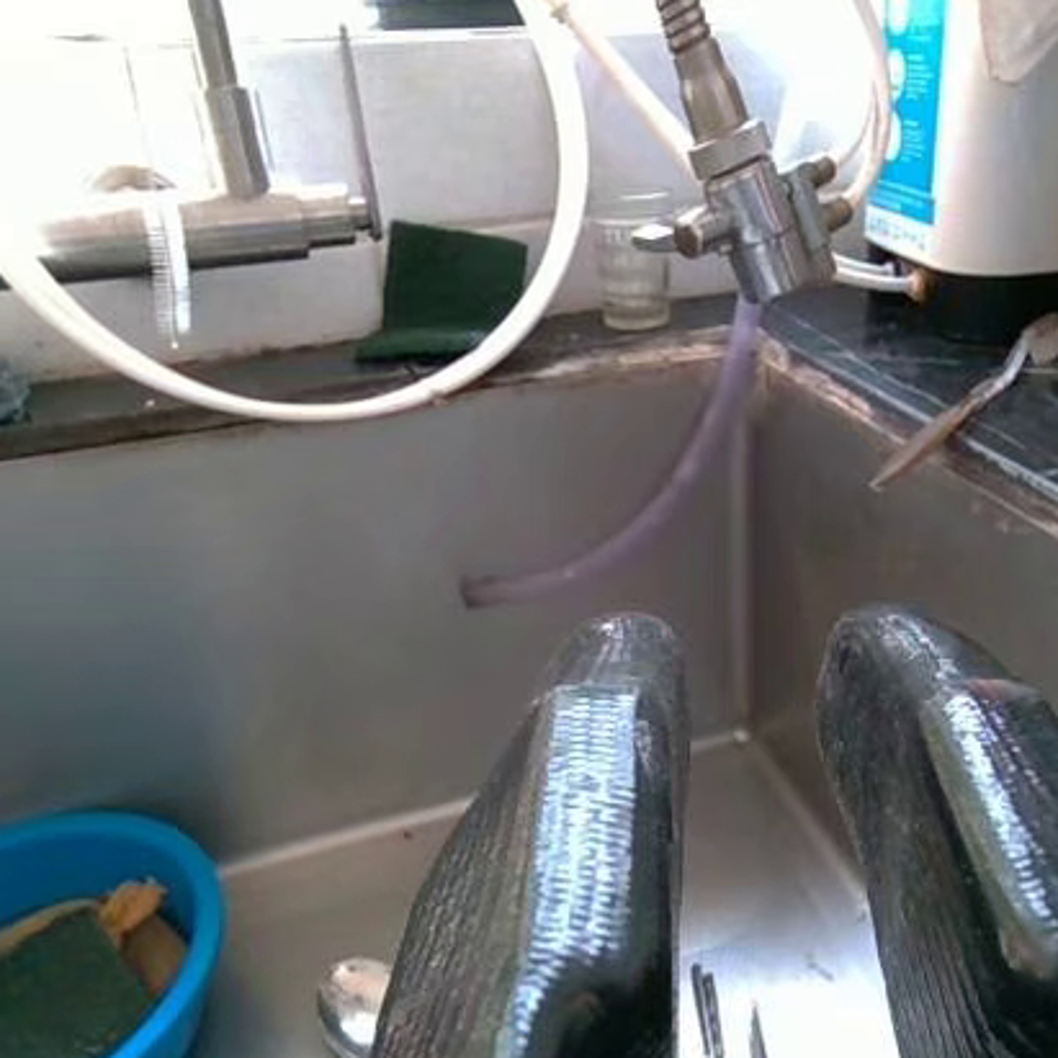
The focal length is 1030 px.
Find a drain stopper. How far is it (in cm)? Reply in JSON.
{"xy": [359, 1002], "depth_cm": 42.1}
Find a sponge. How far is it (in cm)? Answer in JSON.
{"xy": [29, 1007], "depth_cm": 40.8}
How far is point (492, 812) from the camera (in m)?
0.069
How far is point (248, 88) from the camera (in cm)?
38.3
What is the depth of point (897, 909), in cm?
8.1
